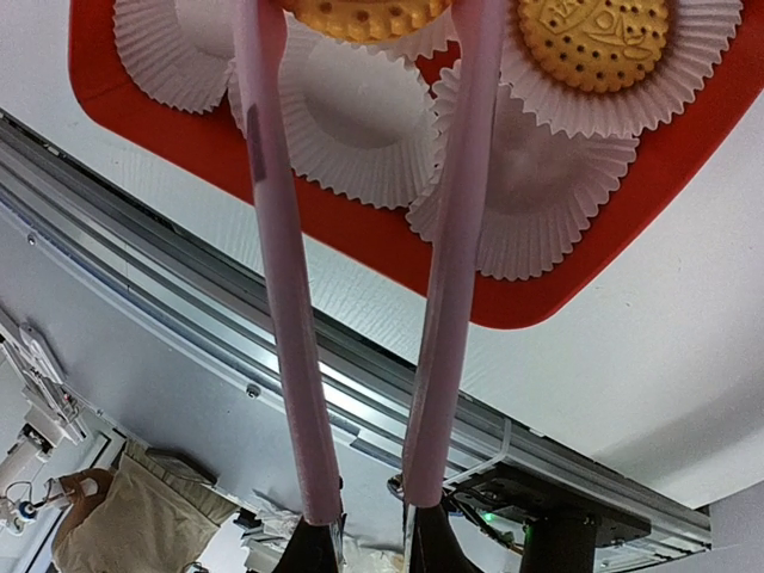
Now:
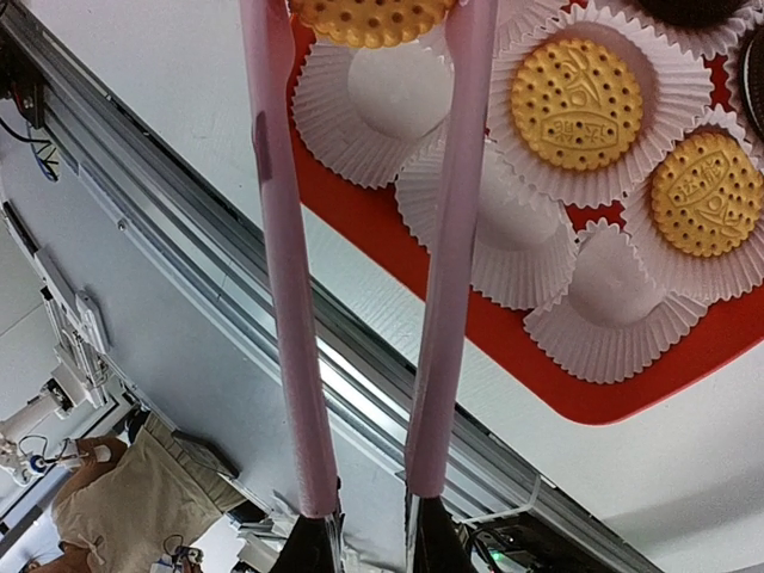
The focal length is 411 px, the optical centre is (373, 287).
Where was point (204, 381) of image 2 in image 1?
[150, 386]
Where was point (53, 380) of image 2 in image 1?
[27, 424]
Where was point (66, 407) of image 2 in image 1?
[46, 449]
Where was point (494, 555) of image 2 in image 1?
[485, 516]
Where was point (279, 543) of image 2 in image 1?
[276, 543]
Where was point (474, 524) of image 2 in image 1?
[451, 486]
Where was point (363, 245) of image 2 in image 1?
[192, 163]
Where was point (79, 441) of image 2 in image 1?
[62, 478]
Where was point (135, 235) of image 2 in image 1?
[46, 246]
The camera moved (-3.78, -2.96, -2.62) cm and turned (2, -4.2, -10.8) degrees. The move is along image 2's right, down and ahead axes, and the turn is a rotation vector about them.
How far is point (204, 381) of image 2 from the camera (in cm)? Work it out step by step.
In image 1: (150, 386)
Lens distortion: too large to triangulate
Estimated depth ≈ 42.5 cm
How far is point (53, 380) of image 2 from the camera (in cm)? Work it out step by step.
In image 1: (27, 424)
Lens distortion: too large to triangulate
Estimated depth ≈ 77.6 cm
